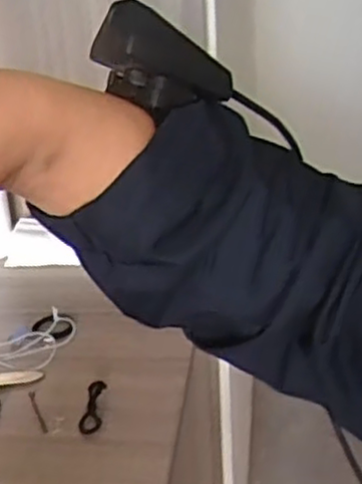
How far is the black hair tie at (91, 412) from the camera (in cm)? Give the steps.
Edge pixels: (101, 380), (87, 435)
Actual span ≈ 4.3 cm
Span in the image = √((101 - 87)² + (435 - 380)²) = 57 px
Focal length ≈ 720 px
Distance from the camera = focal length · actual span / span in the image = 720 · 4.3 / 57 = 54.3 cm
